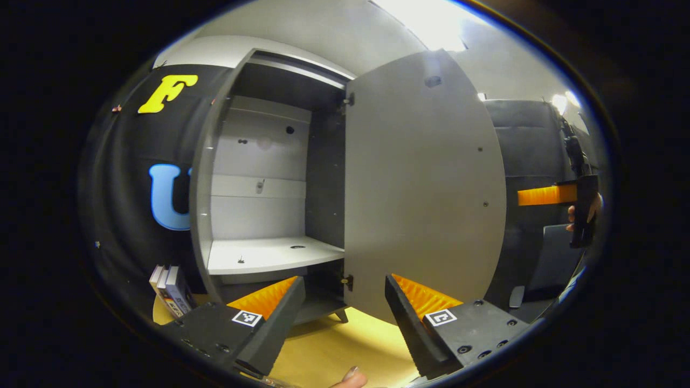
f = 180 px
From the camera's point of view, which is nearer: point 445,260 or point 309,314?
point 445,260

Let me know the depth of point 208,163. [cm] No need to be exact.
32 centimetres

I'd like to know how much farther point 337,187 is than point 404,151 from where the camera is. [cm] No need to be exact.
18 centimetres

From where this photo was taken, how far away is point 270,233? [cm] No need to be exact.
59 centimetres

point 435,96 further than 60 centimetres from cam
nope

Estimate how far point 208,163 lies from point 404,151 in the physical scene. [cm] No need to be exact.
46 centimetres

